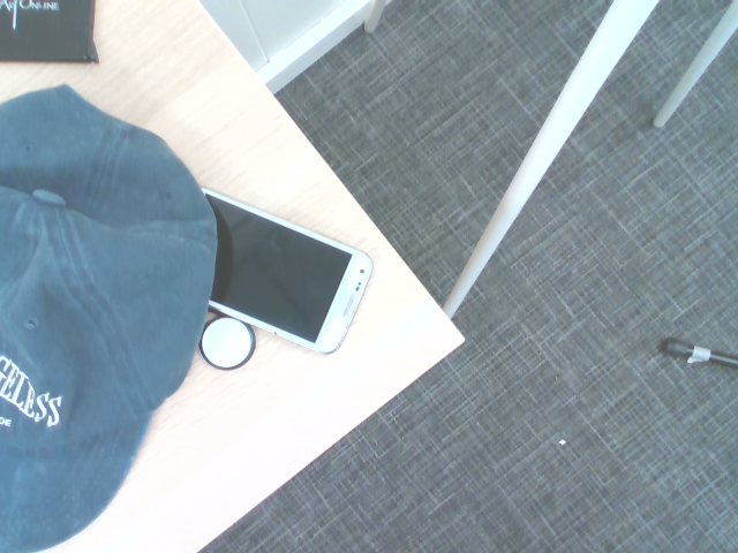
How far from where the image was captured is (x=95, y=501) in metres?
0.515

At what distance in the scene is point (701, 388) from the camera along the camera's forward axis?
134.9cm

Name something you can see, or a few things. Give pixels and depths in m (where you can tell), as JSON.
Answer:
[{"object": "cap", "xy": [81, 288]}, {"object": "small round disc", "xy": [226, 342]}, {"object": "white phone", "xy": [283, 267], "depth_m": 0.535}]

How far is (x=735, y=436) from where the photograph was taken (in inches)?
52.86

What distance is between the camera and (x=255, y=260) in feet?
1.758

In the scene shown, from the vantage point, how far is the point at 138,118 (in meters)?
0.547

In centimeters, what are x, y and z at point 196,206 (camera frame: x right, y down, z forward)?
(-12.9, -5.4, 52.4)

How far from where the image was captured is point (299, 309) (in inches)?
20.98

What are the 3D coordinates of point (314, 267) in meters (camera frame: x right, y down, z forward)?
(-0.042, -0.008, 0.535)

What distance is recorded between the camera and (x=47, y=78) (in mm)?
545

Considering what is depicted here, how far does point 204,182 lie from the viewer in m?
0.547
